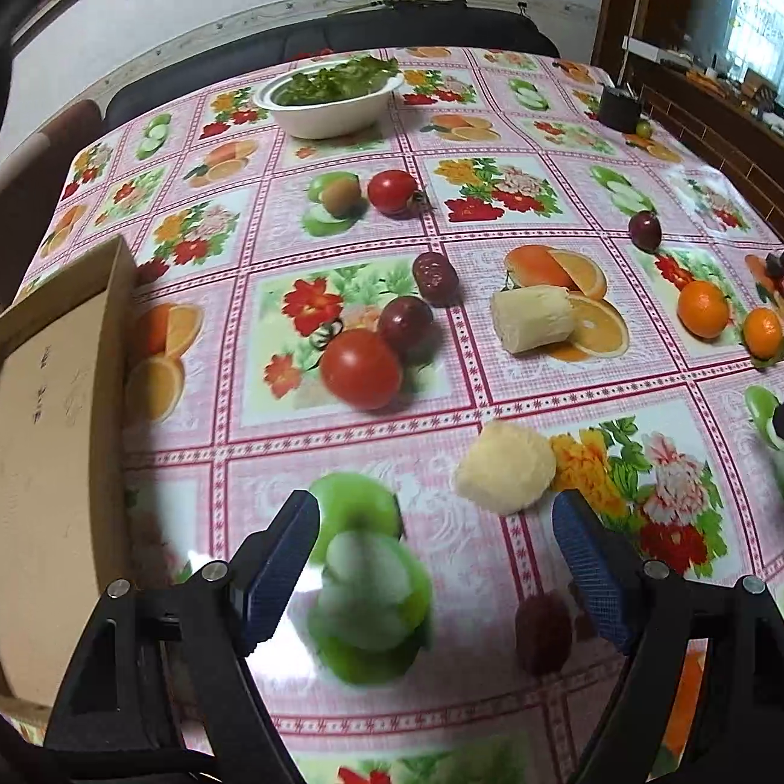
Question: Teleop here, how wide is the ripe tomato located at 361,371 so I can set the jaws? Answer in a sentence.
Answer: It measures about 3.4 cm.

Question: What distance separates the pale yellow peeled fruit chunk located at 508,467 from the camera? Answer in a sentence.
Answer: The pale yellow peeled fruit chunk located at 508,467 sits about 12.5 cm away.

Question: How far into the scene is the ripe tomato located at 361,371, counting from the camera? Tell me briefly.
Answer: Depth: 14.2 cm.

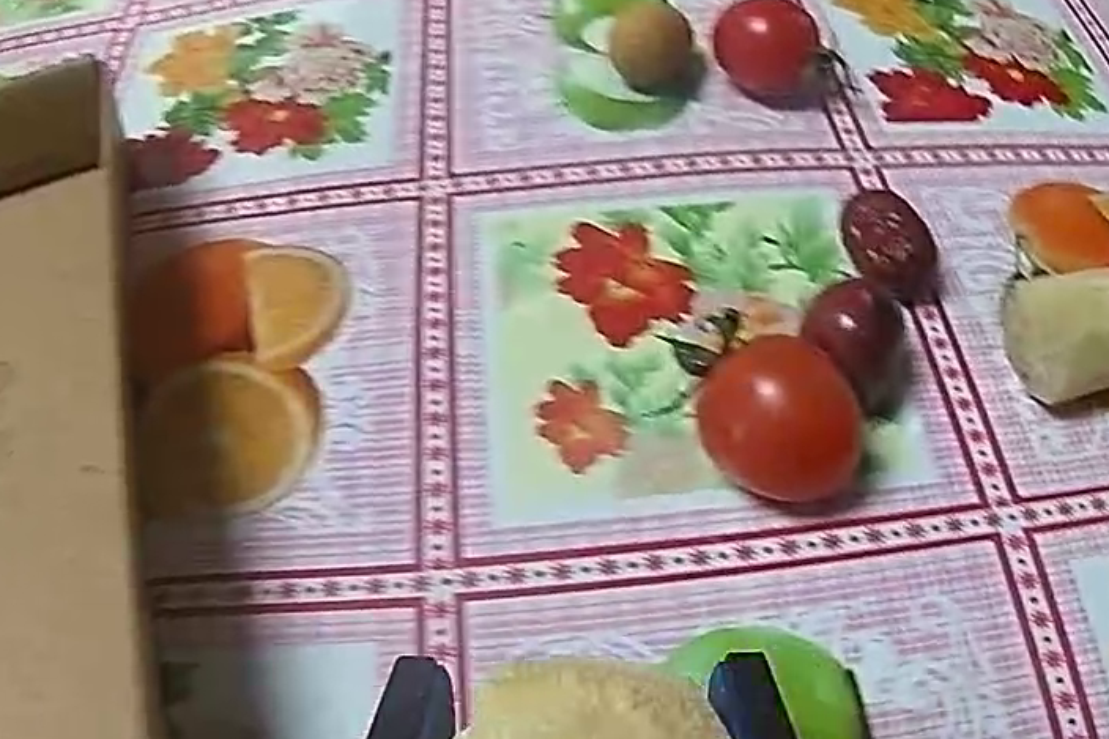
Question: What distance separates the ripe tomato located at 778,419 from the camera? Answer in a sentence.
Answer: The ripe tomato located at 778,419 sits about 18.5 cm away.

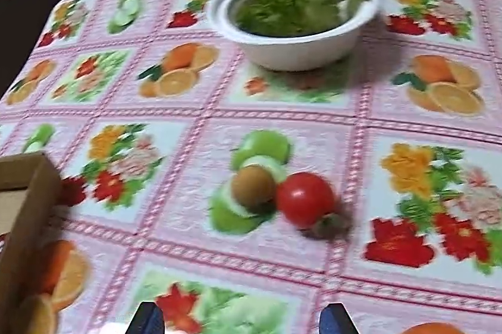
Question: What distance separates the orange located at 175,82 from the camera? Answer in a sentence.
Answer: The orange located at 175,82 sits about 32.6 cm away.

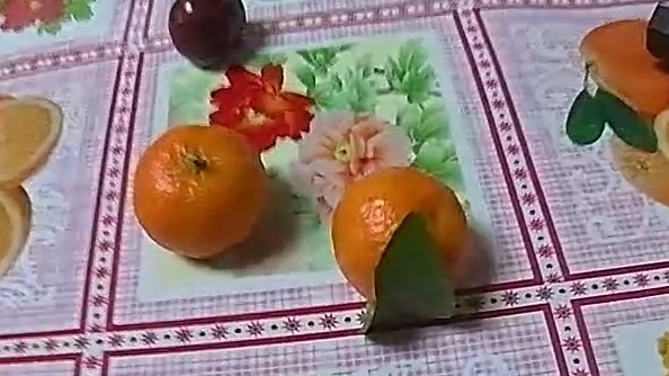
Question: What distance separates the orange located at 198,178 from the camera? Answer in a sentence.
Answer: The orange located at 198,178 sits about 17.2 cm away.

